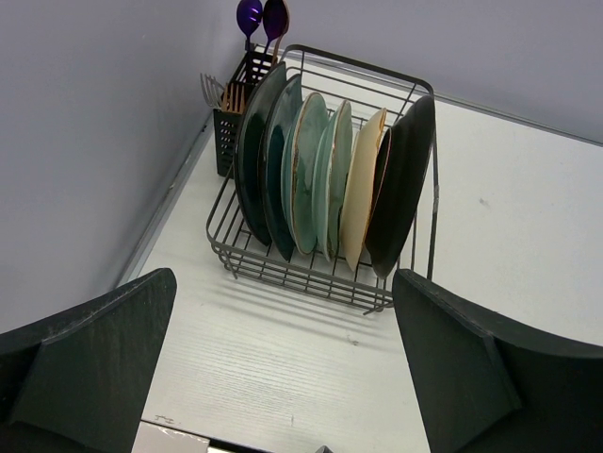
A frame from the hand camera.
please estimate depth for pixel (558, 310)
~53.0 cm

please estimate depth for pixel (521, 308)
~52.3 cm

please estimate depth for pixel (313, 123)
~41.6 cm

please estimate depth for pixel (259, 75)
~56.6 cm

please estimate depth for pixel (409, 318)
~12.7 cm

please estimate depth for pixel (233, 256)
~45.6 cm

